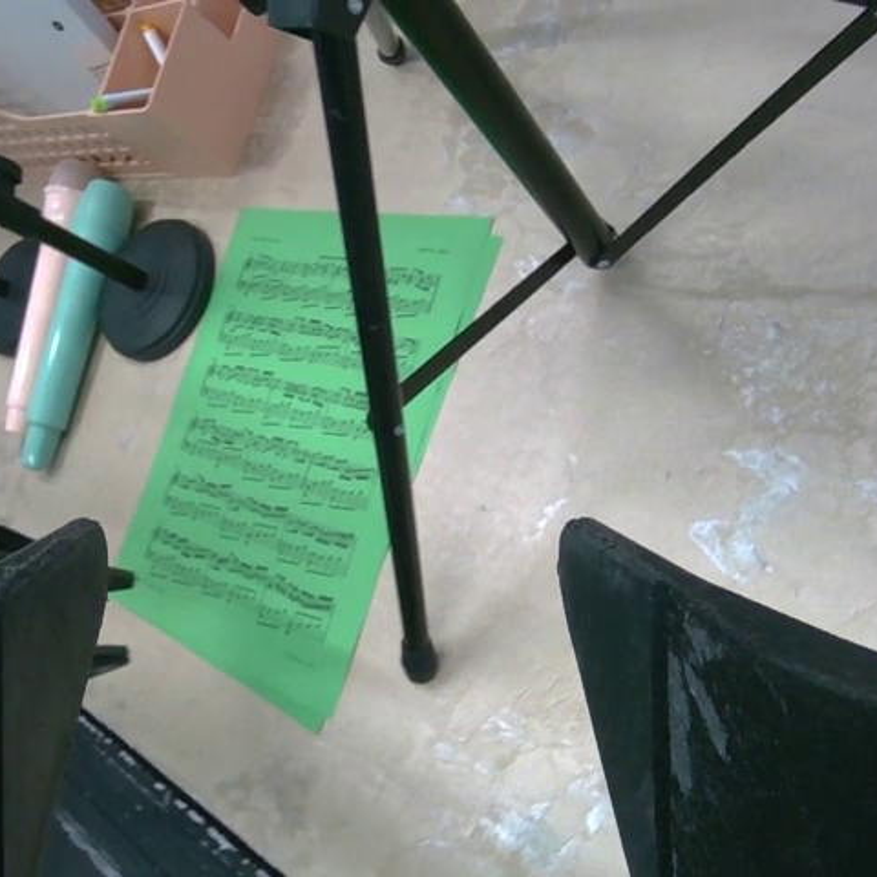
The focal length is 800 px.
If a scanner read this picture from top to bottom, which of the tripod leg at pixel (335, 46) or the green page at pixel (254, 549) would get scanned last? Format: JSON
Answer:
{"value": "the green page"}
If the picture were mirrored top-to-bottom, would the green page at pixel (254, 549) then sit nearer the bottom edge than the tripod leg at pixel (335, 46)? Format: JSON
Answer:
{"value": "no"}
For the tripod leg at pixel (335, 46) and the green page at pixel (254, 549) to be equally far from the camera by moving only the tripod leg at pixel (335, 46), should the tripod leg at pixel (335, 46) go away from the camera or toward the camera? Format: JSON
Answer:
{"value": "away from the camera"}
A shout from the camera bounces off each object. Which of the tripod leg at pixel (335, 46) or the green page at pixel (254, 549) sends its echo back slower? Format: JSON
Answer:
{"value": "the green page"}
